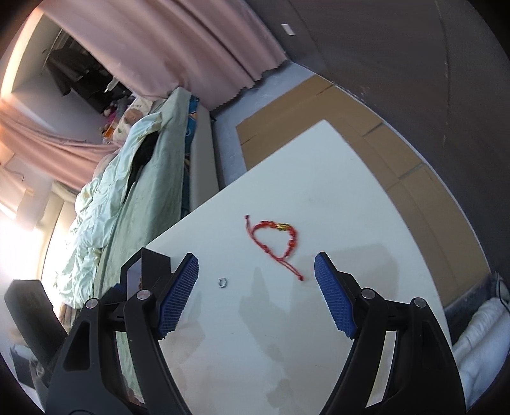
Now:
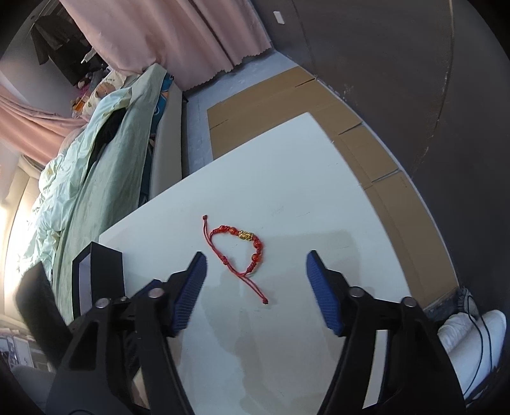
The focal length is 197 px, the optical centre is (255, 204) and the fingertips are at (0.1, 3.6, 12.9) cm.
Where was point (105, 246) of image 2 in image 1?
[155, 252]
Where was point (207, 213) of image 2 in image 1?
[248, 213]
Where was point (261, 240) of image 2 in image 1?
[295, 228]
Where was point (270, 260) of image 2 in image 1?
[304, 244]
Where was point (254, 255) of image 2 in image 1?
[290, 242]
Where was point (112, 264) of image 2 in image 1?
[162, 267]
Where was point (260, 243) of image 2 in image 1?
[294, 231]
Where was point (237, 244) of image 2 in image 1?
[276, 235]
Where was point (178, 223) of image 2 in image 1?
[223, 225]
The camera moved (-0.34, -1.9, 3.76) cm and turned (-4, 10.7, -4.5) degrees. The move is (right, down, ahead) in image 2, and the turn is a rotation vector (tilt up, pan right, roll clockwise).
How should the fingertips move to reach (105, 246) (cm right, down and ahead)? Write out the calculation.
Match in image 1: (155, 252)
Lens distortion: too large to triangulate
Depth by eye ≈ 23.1 cm
Right of the camera ≈ -23.0 cm
Down from the camera ≈ 6.5 cm
Offset = (right, down, depth) - fingertips = (-23.0, 6.5, 23.1) - (0.1, 3.6, 12.9) = (-23.1, 2.9, 10.2) cm
Between the fingers? no
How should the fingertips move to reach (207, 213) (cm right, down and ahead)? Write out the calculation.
Match in image 1: (248, 213)
Lens distortion: small
Corrected for the turn = (248, 213) rotated by (4, -10.7, 4.5) degrees = (210, 197)
Disparity in y = 197 - 213 = -16 px
Pixels from centre = 197 - 204 = -7 px
Depth = (focal length · move down - pixels from centre · move ahead) / disparity = (197 · (-1.9) - (-7) · 3.76) / (-16) = (-374.3 - (-26.32)) / (-16) = -347.98 / (-16) = 21.7 cm
Right of the camera = (x - centre x) · depth / focal length = (207 - 255) · 21.7 / 197 = -5.3 cm
Down from the camera = (y - centre y) · depth / focal length = (213 - 204) · 21.7 / 197 = 1.0 cm
Offset = (right, down, depth) - fingertips = (-5.3, 1.0, 21.7) - (0.1, 3.6, 12.9) = (-5.4, -2.6, 8.8) cm
Between the fingers? no
